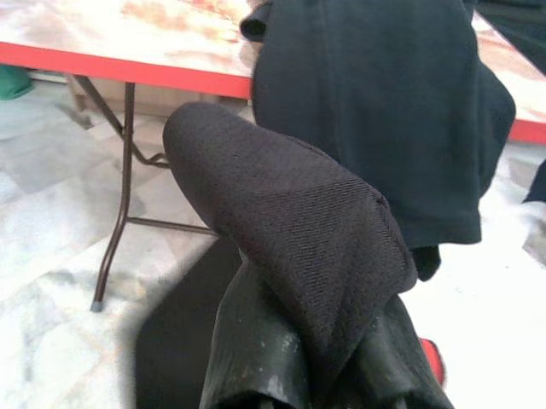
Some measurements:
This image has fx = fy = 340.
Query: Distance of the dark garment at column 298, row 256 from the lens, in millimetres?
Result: 58 mm
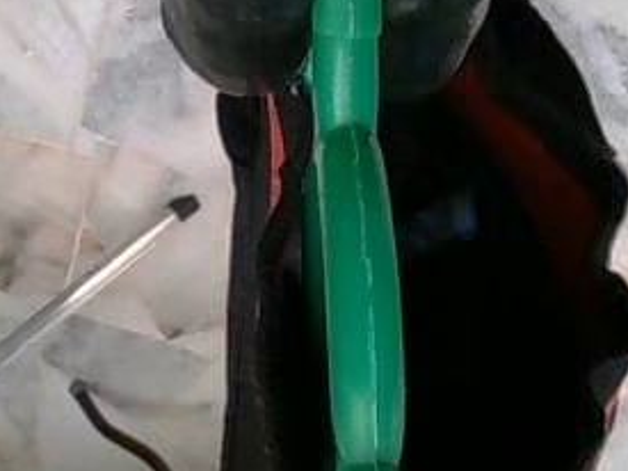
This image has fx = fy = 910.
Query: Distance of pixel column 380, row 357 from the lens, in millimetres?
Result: 76 mm
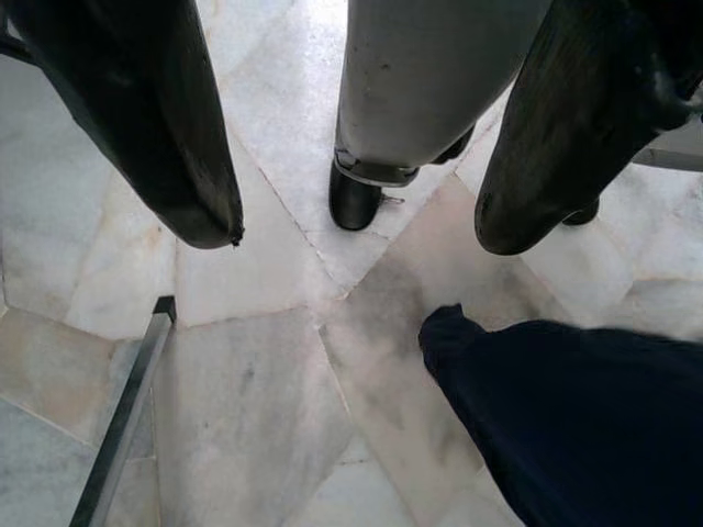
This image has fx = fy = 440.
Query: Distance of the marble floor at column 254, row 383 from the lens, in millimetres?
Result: 613 mm
